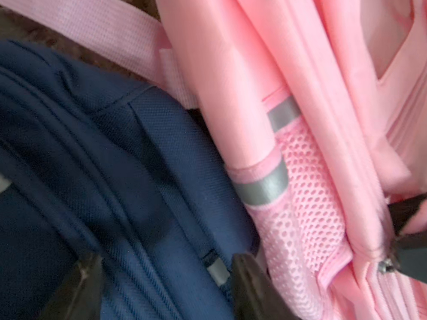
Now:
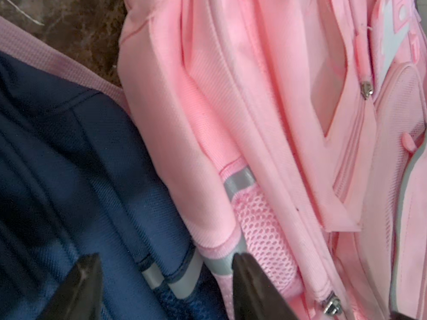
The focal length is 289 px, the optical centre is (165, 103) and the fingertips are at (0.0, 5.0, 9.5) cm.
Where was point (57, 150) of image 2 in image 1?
[118, 144]
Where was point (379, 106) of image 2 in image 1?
out of view
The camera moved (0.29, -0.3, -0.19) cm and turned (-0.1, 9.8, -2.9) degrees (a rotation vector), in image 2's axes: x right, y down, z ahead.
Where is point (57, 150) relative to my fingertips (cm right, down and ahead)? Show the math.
Same point in image 1: (118, 144)
Lens distortion: small
Corrected for the turn = (118, 144) rotated by (0.1, -9.8, 2.9) degrees = (63, 141)
Disparity in y = 141 − 150 = -9 px, too small to triangulate
Depth ≈ 11.2 cm
Right of the camera = (x − centre x) × depth ÷ focal length = (57 − 165) × 11.2 ÷ 289 = -4.2 cm
Down from the camera = (y − centre y) × depth ÷ focal length = (150 − 103) × 11.2 ÷ 289 = 1.8 cm
Offset = (right, down, depth) − fingertips = (-4.2, 1.8, 11.2) − (0.0, 5.0, 9.5) = (-4.2, -3.2, 1.7) cm
Between the fingers? no
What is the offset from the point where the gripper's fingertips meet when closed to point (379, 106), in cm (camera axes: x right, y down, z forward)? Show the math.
Same point in image 1: out of view, so can't triangulate
Depth ≈ 22.2 cm
Right of the camera = (x − centre x) × depth ÷ focal length = (379 − 165) × 22.2 ÷ 289 = 16.4 cm
Down from the camera = (y − centre y) × depth ÷ focal length = (106 − 103) × 22.2 ÷ 289 = 0.2 cm
Offset = (right, down, depth) − fingertips = (16.4, 0.2, 22.2) − (0.0, 5.0, 9.5) = (16.4, -4.8, 12.7) cm
Between the fingers? no
